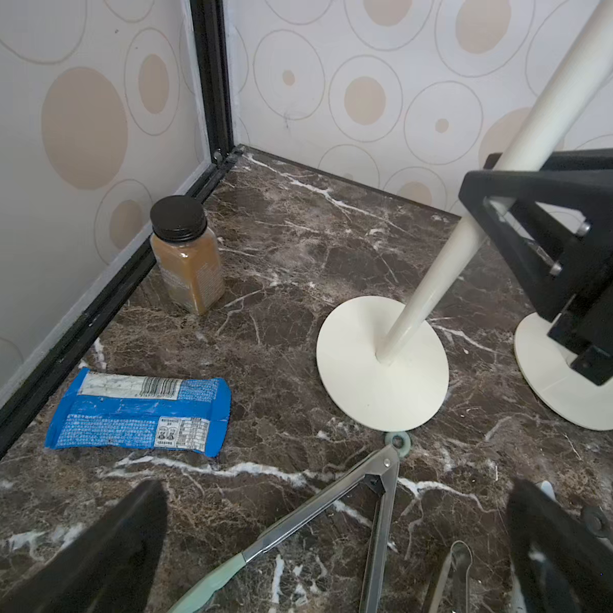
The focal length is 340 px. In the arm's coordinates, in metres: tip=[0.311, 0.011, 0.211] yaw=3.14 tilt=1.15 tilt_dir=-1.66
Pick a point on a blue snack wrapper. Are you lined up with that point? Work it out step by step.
Blue snack wrapper: pixel (113, 409)
Spot straight below the gripper: (287, 560)
Error right in the picture ≈ -0.149 m
Error up in the picture ≈ 0.094 m
Picture right, in the arm's axes = (cos(yaw), sin(yaw)) = (cos(3.14), sin(3.14)) = (-1.000, 0.002)
Picture up, in the arm's axes = (-sin(yaw), cos(yaw)) = (-0.002, -1.000)
Move = error right × picture right + error up × picture up = -0.149 × (-1.000, 0.002) + 0.094 × (-0.002, -1.000) = (0.149, -0.094) m
New position = tip + move = (0.311, 0.011) + (0.149, -0.094) = (0.460, -0.083) m
Length of the move = √(0.149² + (-0.094)²) = 0.176 m
Lined up (within 0.02 m)? 0.176 ≥ 0.02, so no
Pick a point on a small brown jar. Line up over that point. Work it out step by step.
Small brown jar: pixel (184, 241)
Spot straight below the gripper: (287, 560)
Error right in the picture ≈ -0.106 m
Error up in the picture ≈ 0.197 m
Picture right, in the arm's axes = (cos(yaw), sin(yaw)) = (cos(3.14), sin(3.14)) = (-1.000, 0.002)
Picture up, in the arm's axes = (-sin(yaw), cos(yaw)) = (-0.002, -1.000)
Move = error right × picture right + error up × picture up = -0.106 × (-1.000, 0.002) + 0.197 × (-0.002, -1.000) = (0.106, -0.197) m
New position = tip + move = (0.311, 0.011) + (0.106, -0.197) = (0.417, -0.186) m
Length of the move = √(0.106² + (-0.197)²) = 0.224 m
Already lined up (within 0.02 m)? 0.224 ≥ 0.02, so no
